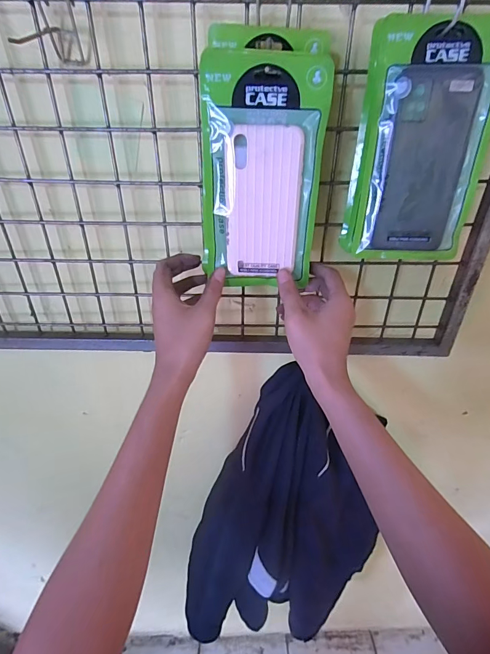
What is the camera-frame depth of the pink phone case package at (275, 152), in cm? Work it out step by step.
Edge pixels: (266, 50), (266, 284)
Real span across the line of sight ≈ 22.8 cm
Apparent span = 284 − 50 = 234 px
Focal length ≈ 360 px
Depth = focal length × real span ÷ apparent span = 360 × 22.8 ÷ 234 = 35.1 cm
